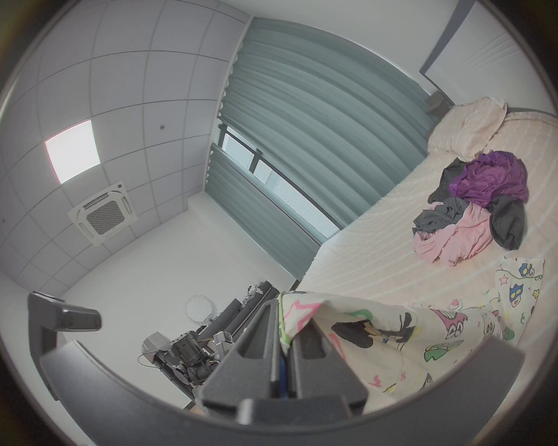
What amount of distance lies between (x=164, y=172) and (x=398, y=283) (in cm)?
300.5

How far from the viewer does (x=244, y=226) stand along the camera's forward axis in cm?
309.5

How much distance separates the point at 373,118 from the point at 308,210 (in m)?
1.413

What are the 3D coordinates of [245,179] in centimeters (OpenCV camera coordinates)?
(-54.5, -73.8, 240.8)

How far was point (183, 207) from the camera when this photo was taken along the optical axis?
10.064 feet

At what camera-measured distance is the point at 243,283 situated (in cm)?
278.7

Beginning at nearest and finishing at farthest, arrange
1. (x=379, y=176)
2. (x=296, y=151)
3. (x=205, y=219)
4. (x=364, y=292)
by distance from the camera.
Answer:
1. (x=364, y=292)
2. (x=379, y=176)
3. (x=296, y=151)
4. (x=205, y=219)

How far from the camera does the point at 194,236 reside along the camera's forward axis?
2.929m

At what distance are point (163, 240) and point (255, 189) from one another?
86.78 inches

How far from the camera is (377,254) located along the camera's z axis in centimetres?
69.6

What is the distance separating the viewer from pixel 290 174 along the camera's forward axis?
1943mm

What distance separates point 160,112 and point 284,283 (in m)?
3.428

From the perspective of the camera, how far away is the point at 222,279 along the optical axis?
2697mm

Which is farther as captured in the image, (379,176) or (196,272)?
(196,272)

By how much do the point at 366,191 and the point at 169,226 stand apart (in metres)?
3.605

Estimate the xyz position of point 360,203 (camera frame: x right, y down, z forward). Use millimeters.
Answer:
(953, -237, 1606)

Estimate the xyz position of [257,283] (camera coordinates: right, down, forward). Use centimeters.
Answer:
(-43.0, 119.4, 286.8)

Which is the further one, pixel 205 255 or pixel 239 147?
pixel 205 255

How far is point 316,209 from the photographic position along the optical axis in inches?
81.99

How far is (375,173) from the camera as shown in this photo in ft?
4.465

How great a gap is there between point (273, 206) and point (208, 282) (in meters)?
1.867

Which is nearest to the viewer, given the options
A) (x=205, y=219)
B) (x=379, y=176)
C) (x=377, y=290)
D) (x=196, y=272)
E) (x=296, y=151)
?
(x=377, y=290)
